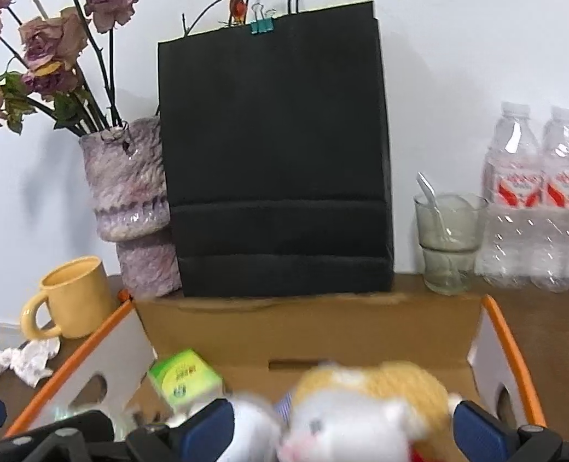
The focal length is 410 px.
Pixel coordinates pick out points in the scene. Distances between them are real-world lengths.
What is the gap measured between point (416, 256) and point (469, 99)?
22.0 cm

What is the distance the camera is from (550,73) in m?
0.39

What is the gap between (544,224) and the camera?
406 mm

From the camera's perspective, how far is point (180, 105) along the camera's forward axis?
44.3cm

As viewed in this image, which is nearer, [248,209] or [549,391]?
[549,391]

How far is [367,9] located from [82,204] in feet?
1.91

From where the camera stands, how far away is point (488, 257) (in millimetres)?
448

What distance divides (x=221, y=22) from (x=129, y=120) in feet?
0.71

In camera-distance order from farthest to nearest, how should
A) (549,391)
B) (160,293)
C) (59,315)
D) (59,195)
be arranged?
1. (59,195)
2. (160,293)
3. (59,315)
4. (549,391)

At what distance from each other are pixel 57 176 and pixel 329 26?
1.894 ft

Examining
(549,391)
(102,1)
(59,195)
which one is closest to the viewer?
(549,391)

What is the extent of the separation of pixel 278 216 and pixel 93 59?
0.41 meters

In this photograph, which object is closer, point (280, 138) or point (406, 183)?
point (280, 138)

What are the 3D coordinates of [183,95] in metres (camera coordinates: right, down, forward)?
(-0.118, -0.157, 0.439)

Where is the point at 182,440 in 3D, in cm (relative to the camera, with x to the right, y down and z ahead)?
(-3.0, 5.5, 9.8)

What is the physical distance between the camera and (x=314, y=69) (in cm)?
38.4

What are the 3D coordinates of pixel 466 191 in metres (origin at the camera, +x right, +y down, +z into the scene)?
(0.228, -0.058, 0.481)

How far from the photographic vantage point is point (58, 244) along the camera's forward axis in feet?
2.44

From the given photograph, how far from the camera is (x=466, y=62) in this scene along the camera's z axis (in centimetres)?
42.8

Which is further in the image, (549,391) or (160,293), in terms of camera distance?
(160,293)

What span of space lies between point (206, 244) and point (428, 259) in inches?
10.38

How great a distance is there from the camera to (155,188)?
50.8cm

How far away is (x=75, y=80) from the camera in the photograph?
40.9 centimetres
